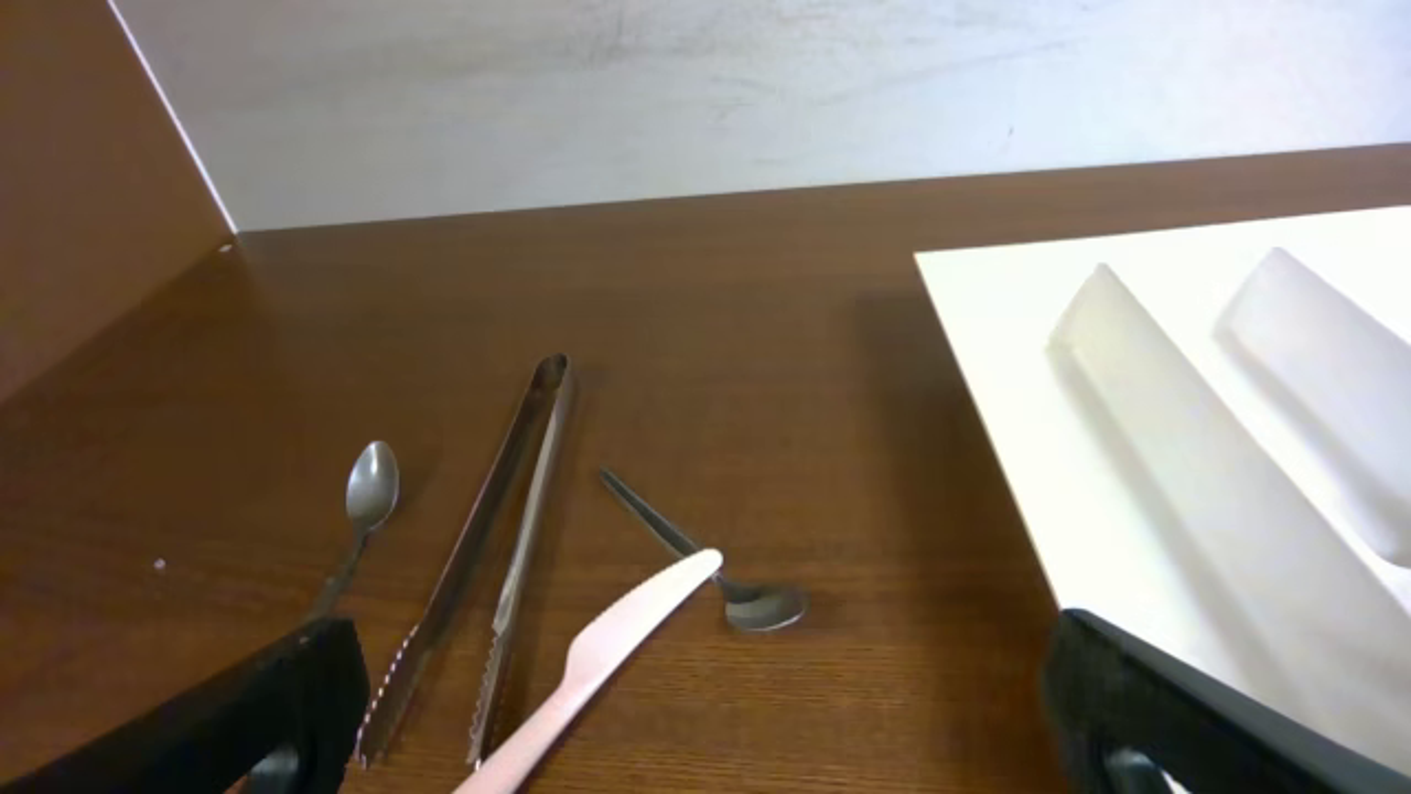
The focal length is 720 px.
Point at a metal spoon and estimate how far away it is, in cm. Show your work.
Location: (375, 477)
Opposite edges: (341, 594), (385, 444)
Size in pixels = √((385 − 341)² + (594 − 444)²) = 156 px
Actual size ≈ 7.4 cm
Depth = focal length × actual size ÷ size in pixels = 720 × 7.4 ÷ 156 = 34.2 cm
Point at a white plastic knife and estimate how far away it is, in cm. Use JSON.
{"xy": [605, 642], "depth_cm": 27.5}
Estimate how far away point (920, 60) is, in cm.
53.1
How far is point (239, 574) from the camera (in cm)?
33.0
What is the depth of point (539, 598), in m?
0.299
